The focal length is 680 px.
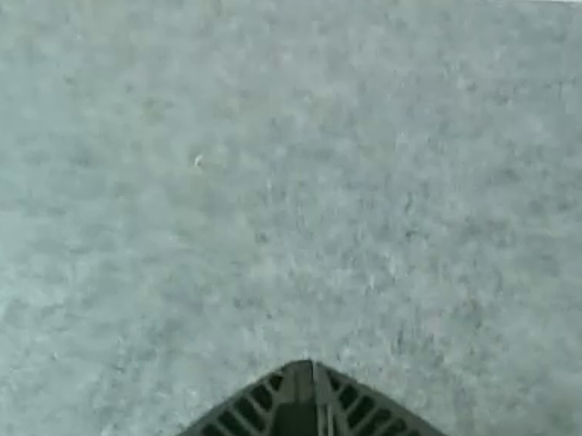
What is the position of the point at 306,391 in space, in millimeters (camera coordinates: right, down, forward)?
(3, 31, 123)

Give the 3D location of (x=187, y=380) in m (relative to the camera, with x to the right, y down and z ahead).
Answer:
(-0.042, 0.066, 0.281)

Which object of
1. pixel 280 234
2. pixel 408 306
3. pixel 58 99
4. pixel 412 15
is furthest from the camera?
pixel 412 15

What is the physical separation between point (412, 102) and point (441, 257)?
11.8 centimetres

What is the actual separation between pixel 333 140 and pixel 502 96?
10.5 centimetres

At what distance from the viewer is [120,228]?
0.343 m

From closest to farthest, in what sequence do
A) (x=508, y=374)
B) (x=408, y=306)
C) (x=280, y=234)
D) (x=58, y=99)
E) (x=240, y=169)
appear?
(x=508, y=374), (x=408, y=306), (x=280, y=234), (x=240, y=169), (x=58, y=99)

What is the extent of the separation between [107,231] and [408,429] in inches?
10.29

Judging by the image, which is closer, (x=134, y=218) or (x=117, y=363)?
(x=117, y=363)

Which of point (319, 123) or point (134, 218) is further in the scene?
point (319, 123)

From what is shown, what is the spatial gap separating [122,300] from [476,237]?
0.547ft

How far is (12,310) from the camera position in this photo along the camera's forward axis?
31.3cm

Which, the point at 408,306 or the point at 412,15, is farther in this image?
the point at 412,15

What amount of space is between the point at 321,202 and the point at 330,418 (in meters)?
0.237

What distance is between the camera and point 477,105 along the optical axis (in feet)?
1.289

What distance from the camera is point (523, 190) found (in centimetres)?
34.4

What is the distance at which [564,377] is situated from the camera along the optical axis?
269mm

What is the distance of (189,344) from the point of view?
0.293 m

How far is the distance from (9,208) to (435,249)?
21.1 cm

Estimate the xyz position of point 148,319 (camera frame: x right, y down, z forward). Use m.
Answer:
(-0.062, 0.045, 0.304)

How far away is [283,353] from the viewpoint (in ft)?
0.941

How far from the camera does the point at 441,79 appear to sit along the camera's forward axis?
1.350 ft

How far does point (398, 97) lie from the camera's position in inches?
15.84
